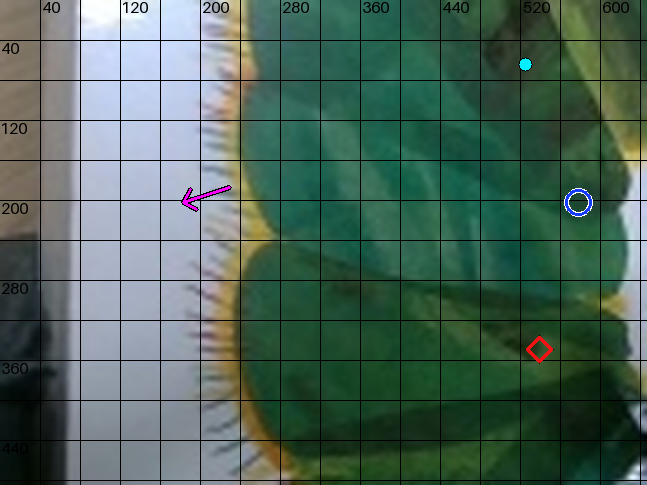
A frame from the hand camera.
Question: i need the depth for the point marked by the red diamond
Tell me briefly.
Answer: Close to 3.7 in.

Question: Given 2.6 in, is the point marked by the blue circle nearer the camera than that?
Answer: No.

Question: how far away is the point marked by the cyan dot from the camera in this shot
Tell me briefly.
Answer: That's 3.9 in.

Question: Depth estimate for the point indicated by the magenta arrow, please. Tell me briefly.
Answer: About 3.2 in from the camera.

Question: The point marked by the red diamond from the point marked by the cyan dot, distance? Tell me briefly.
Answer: Approximately 1.1 in.

